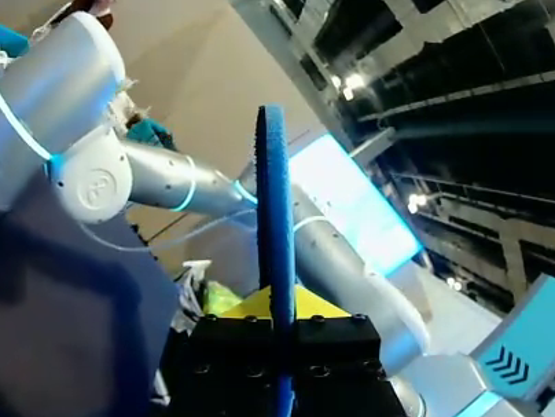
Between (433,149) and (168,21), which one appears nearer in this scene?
(168,21)

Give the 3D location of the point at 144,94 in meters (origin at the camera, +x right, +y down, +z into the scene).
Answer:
(-1.172, -0.962, 2.209)

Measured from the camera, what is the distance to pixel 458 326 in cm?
238.9

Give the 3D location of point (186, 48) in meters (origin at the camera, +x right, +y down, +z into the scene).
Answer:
(-0.825, -1.378, 2.193)

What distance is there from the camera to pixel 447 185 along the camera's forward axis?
6038 mm

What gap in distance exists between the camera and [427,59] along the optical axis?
4.285 m

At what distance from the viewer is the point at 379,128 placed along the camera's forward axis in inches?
273.53

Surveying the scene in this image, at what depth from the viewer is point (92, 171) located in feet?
0.734

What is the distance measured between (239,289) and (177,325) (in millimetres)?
1091

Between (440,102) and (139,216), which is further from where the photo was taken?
(440,102)

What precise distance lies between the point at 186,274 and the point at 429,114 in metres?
5.624

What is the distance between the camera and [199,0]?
2.042m

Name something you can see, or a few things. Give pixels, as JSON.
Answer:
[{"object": "insole", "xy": [271, 209]}]

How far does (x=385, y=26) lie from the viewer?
14.558 feet

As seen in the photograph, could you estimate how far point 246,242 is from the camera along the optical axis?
2.192m

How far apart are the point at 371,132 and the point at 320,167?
6063 mm

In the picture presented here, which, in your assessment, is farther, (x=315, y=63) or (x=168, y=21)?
(x=315, y=63)

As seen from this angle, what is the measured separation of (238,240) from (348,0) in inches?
211.14
